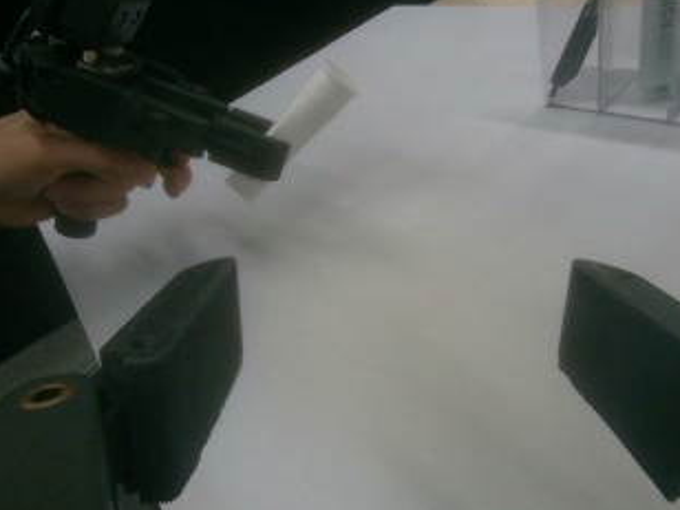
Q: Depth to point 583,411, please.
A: Around 17.2 cm.
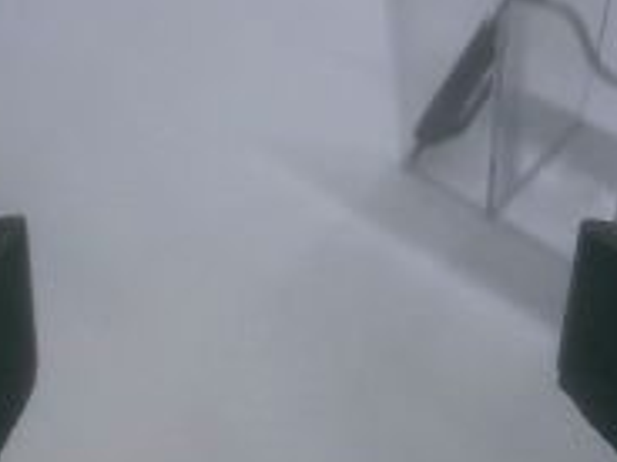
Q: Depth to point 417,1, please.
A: Around 21.3 cm.
